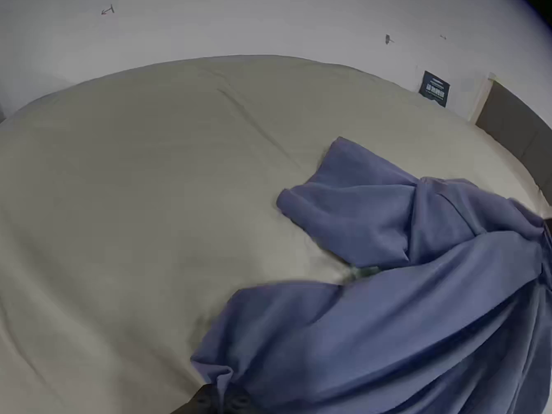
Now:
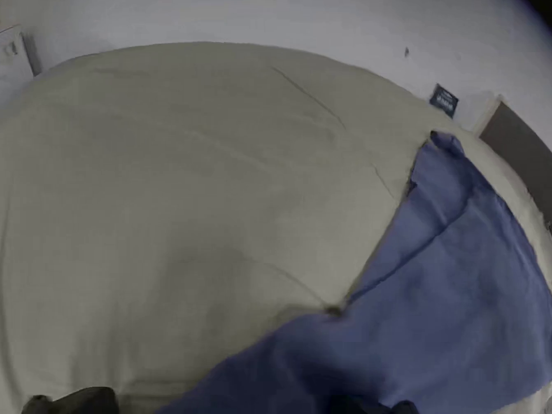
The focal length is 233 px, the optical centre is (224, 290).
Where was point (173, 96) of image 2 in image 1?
[84, 181]
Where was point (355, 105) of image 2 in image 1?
[348, 133]
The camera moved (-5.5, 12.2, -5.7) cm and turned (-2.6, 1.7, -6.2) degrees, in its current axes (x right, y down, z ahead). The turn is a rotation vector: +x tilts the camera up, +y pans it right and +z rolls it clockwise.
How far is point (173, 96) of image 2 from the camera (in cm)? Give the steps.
In image 1: (84, 181)
Lens distortion: too large to triangulate
Depth by eye ≈ 22.1 cm
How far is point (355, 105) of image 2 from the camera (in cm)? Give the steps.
In image 1: (348, 133)
Lens distortion: too large to triangulate
Depth by eye ≈ 25.4 cm
